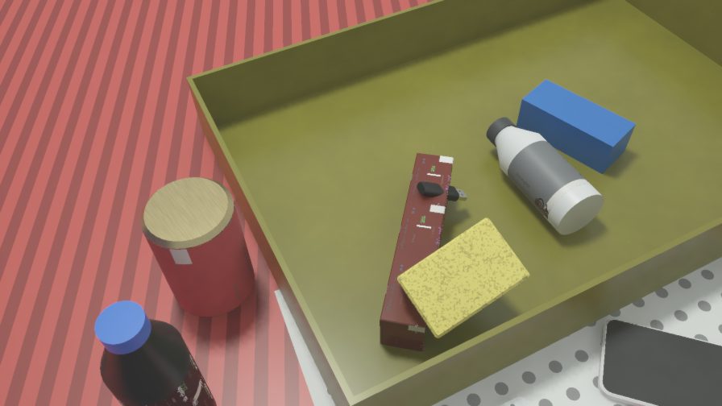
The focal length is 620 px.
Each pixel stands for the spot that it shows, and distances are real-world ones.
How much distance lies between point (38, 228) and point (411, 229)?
1.238ft

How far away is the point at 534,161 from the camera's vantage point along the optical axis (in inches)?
23.23

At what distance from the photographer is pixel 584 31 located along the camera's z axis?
805 millimetres

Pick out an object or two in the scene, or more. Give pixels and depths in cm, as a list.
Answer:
- bottle (545, 177): 57.9 cm
- sponge (462, 277): 46.9 cm
- can (199, 245): 47.0 cm

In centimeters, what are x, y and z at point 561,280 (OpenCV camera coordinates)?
(18.1, 7.0, 55.9)

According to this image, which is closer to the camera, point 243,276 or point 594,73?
point 243,276

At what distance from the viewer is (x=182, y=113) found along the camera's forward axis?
2.393 ft

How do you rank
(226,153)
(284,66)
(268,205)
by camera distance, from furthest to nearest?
1. (284,66)
2. (268,205)
3. (226,153)

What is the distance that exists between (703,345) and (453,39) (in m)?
0.46

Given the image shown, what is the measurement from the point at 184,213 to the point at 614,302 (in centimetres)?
36.2

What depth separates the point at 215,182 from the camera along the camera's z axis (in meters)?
0.51

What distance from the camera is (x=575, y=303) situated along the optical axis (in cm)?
47.9

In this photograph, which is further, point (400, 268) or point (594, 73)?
point (594, 73)

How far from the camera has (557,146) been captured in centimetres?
66.4

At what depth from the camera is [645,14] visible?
2.708ft

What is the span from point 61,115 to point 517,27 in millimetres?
583

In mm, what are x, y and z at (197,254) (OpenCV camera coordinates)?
(-126, 39, 476)

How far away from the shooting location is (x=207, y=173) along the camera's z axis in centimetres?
66.5
